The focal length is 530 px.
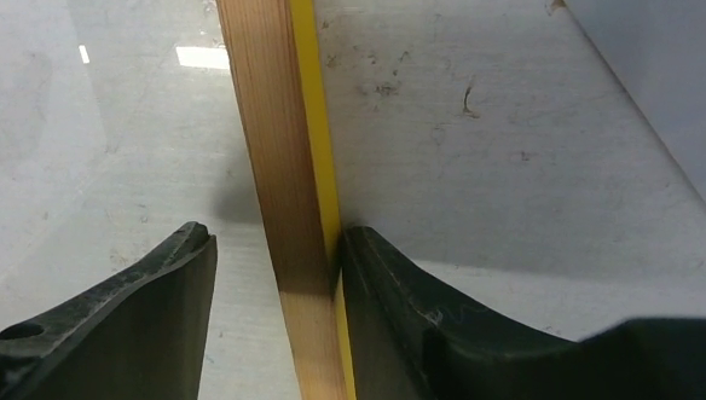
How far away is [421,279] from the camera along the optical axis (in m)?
0.101

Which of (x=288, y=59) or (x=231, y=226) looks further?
(x=231, y=226)

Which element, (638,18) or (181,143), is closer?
(638,18)

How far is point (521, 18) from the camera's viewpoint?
113mm

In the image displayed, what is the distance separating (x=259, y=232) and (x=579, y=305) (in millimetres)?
93

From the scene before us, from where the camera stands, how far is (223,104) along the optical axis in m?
0.133

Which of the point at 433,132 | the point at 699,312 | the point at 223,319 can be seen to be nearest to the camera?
the point at 433,132

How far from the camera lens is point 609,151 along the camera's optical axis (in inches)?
5.06

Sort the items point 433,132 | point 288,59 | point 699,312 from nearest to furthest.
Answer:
point 288,59, point 433,132, point 699,312

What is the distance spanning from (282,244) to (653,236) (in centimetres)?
9.2

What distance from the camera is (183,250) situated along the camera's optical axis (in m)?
0.113

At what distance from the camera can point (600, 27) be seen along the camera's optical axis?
0.368 feet

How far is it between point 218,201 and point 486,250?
0.252ft

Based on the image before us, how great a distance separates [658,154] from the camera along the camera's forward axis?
0.128 meters

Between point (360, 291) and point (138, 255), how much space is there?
92 millimetres

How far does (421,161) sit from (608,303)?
0.068 m

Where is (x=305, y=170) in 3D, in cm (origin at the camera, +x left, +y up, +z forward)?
(1.1, 0.7, 12.1)

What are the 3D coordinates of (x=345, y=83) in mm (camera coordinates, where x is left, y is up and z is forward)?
(2, 28, 126)

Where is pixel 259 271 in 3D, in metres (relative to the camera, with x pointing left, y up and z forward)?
(0.030, -0.023, 0.166)

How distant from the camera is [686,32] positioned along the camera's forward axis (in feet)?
0.366

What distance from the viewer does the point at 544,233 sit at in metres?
0.144

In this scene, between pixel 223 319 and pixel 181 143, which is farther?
pixel 223 319

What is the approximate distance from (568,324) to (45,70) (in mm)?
164
